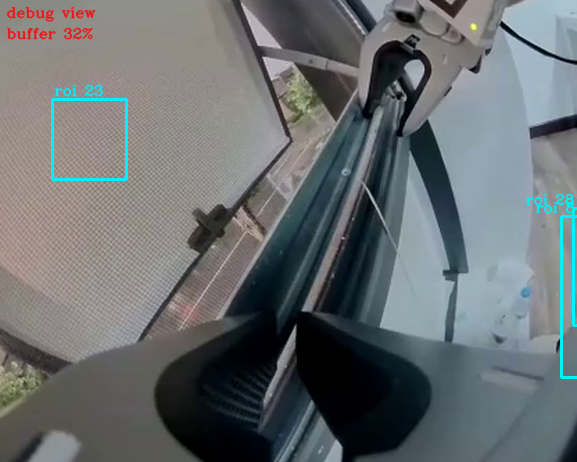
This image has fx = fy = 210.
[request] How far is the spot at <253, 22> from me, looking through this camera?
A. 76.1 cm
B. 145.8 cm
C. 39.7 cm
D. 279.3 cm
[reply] C
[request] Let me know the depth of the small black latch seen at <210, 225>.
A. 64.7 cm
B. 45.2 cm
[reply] B
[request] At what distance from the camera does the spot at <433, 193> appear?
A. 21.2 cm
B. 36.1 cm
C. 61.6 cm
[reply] C
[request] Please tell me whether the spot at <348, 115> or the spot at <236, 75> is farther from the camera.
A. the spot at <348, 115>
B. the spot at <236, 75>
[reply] B
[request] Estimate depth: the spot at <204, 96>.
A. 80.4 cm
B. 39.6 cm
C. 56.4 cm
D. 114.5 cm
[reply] B
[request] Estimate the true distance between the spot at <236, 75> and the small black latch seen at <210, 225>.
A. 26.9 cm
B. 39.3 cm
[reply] B
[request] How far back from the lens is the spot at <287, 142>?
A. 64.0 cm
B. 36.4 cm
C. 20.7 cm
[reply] A
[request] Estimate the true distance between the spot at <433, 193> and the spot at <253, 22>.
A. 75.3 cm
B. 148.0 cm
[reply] A
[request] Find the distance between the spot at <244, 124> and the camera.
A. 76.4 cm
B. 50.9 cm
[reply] B
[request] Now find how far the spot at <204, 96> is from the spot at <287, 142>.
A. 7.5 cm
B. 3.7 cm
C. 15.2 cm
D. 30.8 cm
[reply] D
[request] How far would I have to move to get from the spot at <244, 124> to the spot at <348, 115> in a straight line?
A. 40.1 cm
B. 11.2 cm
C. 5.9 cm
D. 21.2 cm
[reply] A
